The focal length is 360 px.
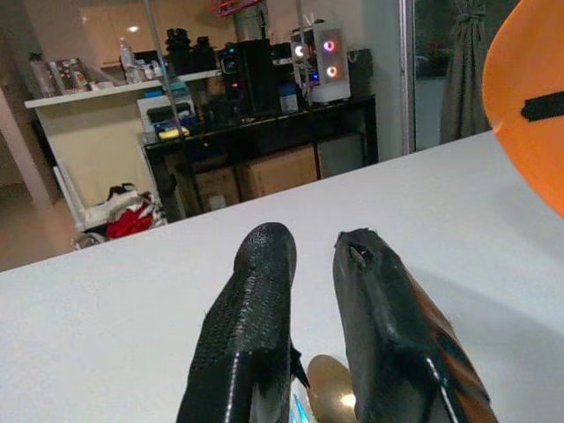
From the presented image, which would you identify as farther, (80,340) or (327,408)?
(80,340)

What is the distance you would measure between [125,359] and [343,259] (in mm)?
331

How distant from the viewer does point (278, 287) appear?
0.069m

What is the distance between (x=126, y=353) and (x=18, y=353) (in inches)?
4.97

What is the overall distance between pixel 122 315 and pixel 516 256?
0.446 metres

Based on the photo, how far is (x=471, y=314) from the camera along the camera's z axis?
32.5 cm

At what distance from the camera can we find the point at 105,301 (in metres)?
0.443

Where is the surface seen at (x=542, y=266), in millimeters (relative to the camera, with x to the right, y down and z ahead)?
(265, 58, 372)

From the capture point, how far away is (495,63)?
26.0cm

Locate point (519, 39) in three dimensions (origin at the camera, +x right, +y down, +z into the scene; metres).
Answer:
(0.157, -0.115, 0.242)

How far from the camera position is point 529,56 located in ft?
0.808

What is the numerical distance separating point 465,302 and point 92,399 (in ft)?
1.126

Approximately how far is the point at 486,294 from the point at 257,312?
1.148ft

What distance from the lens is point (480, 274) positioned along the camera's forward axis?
376 mm

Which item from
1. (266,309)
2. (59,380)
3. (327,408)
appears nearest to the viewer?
(266,309)

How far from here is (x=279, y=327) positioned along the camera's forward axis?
6.4 cm

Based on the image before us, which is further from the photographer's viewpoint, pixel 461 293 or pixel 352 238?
pixel 461 293

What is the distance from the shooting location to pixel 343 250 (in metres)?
0.088

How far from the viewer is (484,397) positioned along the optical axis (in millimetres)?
63

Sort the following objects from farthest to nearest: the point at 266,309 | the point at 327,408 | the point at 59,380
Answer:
the point at 59,380, the point at 327,408, the point at 266,309

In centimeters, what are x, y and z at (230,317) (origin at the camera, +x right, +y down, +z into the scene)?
(-1.0, 1.9, 6.5)

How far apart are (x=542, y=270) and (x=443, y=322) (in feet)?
1.246
